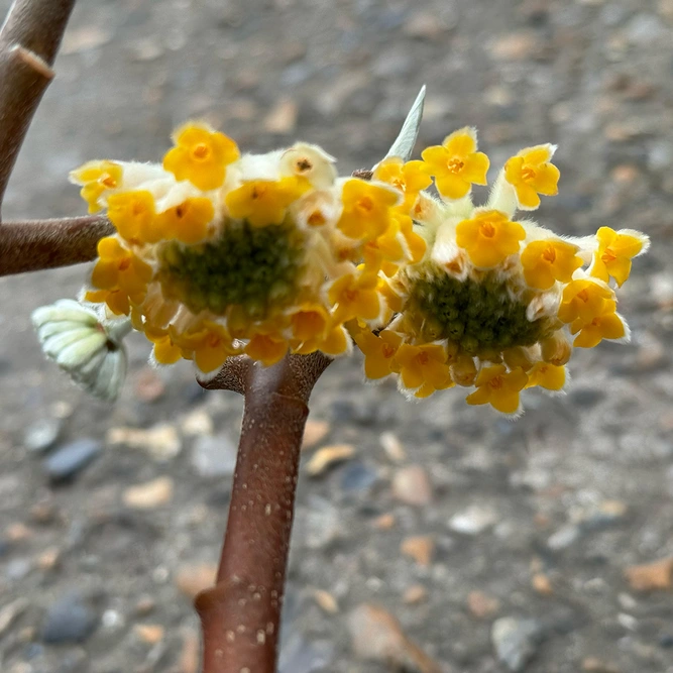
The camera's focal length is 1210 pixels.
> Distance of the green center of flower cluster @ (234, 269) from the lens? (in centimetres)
Roughly 21.0 cm.
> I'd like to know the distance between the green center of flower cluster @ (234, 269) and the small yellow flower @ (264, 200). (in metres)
That's roughly 0.014 m.
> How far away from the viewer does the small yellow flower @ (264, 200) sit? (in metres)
I'd estimate 0.205 m.
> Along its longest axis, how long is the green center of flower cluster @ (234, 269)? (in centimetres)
Best guess, 2.5 cm.
